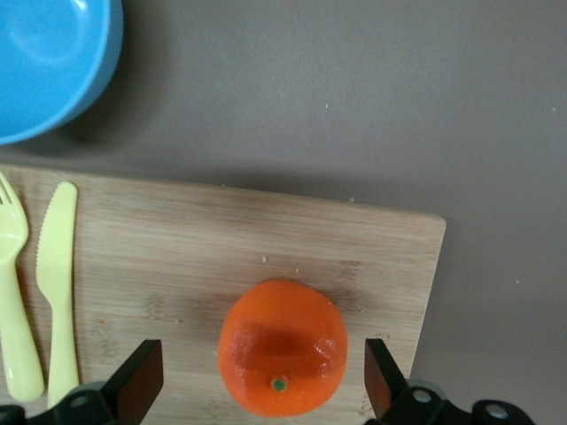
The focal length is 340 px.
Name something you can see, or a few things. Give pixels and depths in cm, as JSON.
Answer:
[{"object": "small round bright orange-red mandarin", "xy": [283, 347], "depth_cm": 17.3}, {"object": "pale yellow plastic knife", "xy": [56, 283], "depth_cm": 21.5}]

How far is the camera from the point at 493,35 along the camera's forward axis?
20.5 cm

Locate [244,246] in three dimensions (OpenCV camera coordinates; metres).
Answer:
(-0.026, 0.019, 0.217)

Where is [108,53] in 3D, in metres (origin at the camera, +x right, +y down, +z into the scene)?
(-0.082, -0.075, 0.157)

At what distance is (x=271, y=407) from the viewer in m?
0.178

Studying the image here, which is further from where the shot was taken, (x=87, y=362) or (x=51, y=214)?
(x=87, y=362)

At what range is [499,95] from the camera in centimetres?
21.3

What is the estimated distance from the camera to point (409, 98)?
0.212 metres

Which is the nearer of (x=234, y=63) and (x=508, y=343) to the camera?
(x=234, y=63)

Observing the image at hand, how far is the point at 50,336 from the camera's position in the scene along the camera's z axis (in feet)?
0.735

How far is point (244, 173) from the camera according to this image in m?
0.219

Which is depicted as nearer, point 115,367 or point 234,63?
point 234,63

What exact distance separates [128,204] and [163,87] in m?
0.074

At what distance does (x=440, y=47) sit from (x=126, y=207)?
214 mm

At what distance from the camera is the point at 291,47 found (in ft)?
0.668

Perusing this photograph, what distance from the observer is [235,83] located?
0.679 ft

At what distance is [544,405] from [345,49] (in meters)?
0.302

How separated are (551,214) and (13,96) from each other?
339 mm
